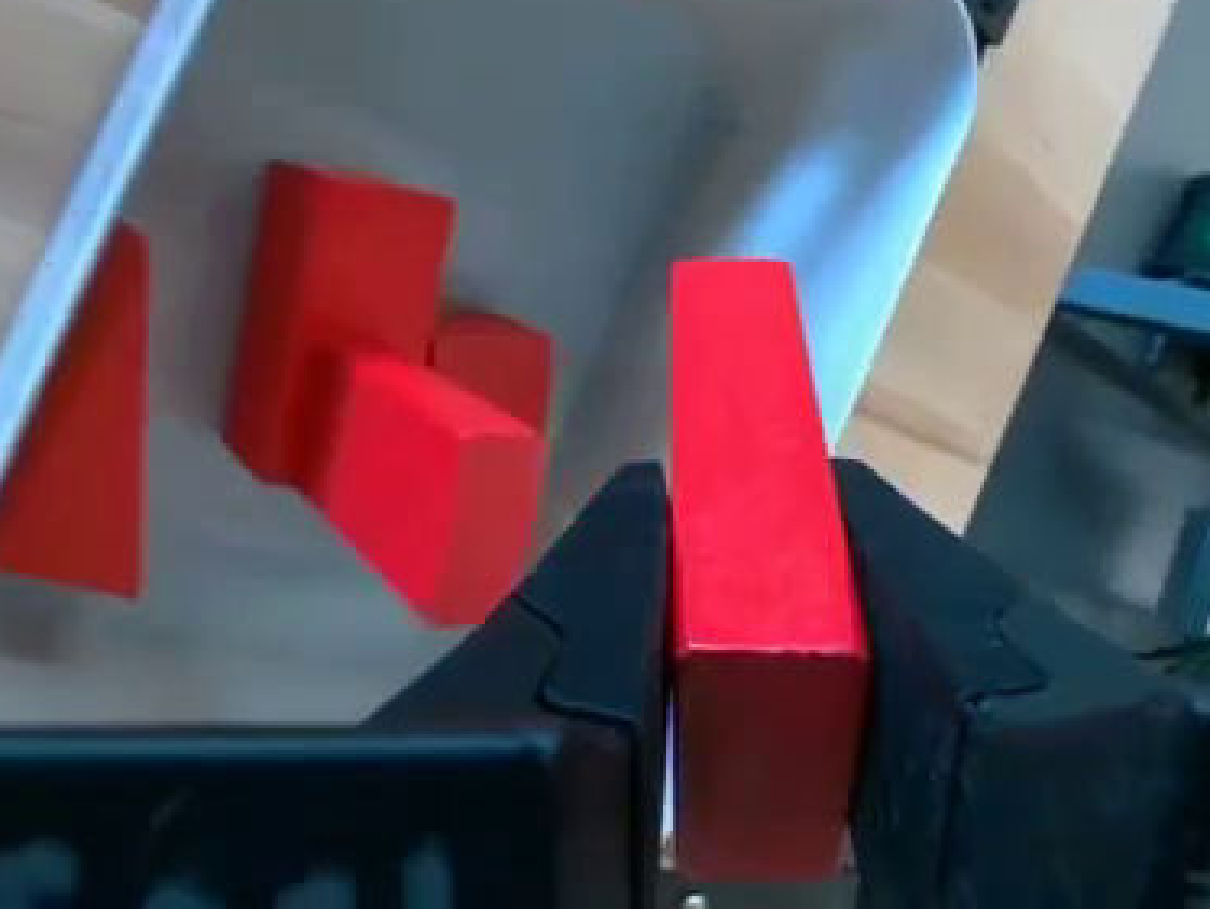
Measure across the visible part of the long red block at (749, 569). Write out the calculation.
Physical size: about 1.4 cm
Endpoints: (671, 569), (852, 569)
Size in the image = 852 - 671 = 181 px
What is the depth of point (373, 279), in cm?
20.5
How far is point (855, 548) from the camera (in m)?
0.085
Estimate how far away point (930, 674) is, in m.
0.065
